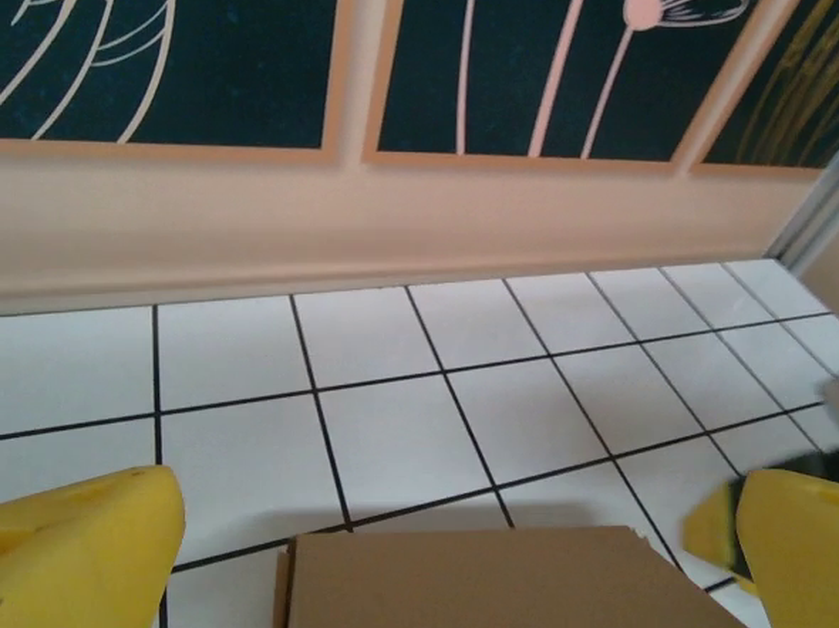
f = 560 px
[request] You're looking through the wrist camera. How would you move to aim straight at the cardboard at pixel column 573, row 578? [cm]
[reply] 5.7 cm right and 17.3 cm down should do it.
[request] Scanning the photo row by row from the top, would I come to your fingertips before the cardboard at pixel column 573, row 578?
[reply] Yes.
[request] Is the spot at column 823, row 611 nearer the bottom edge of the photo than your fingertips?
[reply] Yes.
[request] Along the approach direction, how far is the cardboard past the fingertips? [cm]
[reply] 11.2 cm forward.
